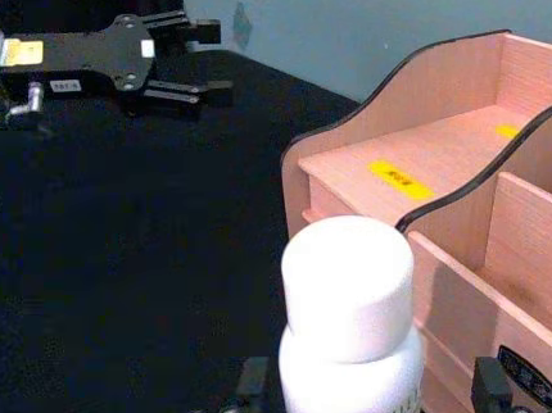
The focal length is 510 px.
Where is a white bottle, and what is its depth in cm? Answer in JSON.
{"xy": [349, 344], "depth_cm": 13.0}
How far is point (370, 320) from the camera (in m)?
0.126
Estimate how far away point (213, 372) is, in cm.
28.5
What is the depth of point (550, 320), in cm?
24.8
